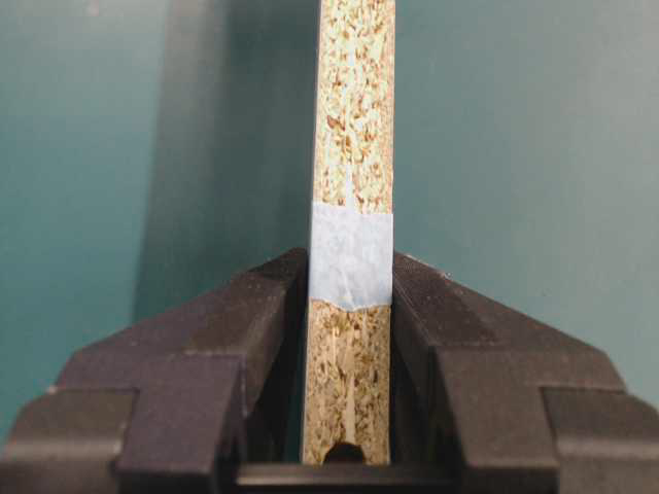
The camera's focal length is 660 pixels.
Estimate how far from the lens pixel (363, 258) is. Measure in millimetres. Roughly is fine. Format: JSON -> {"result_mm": 111}
Distance from pixel (386, 191) to pixel (147, 221)? Measure in millimetres. Roughly is fine. Format: JSON -> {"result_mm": 60}
From where the camera sits, does pixel (614, 98) lie nearer than pixel (386, 191)? Format: JSON -> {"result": false}
How far is pixel (582, 304) from where the picture was taken? Measure in millimetres. Roughly is fine. Format: JSON -> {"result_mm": 142}
what depth is pixel (147, 221) at
Measure in millimetres. Roughly is fine. Format: JSON -> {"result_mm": 140}
Say the depth of pixel (449, 253). Measure in millimetres. Roughly is fine. Format: JSON -> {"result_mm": 142}
Pixel (449, 253) to pixel (614, 98), how far? Measure in millimetres. Roughly is fine. Format: JSON -> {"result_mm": 55}
